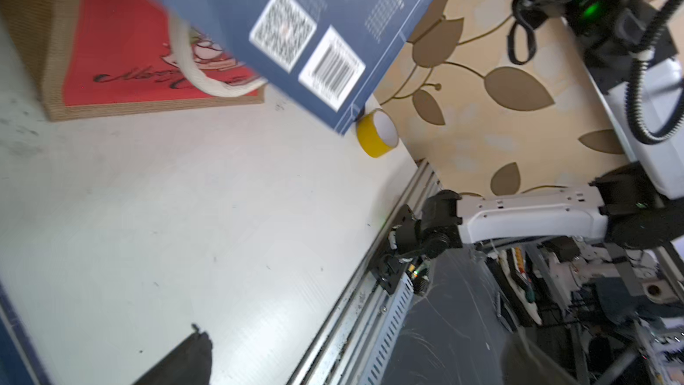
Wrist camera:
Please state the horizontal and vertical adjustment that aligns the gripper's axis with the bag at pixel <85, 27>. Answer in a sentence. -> Aligning the claw with the bag at pixel <85, 27> in the gripper's own frame takes 20.6 cm to the left and 8.7 cm up.
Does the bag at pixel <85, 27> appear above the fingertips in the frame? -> Yes.
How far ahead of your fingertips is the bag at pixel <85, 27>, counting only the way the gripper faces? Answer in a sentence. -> Counting only the direction the gripper points, the bag at pixel <85, 27> is ahead of the jaw tips by 18.5 cm.
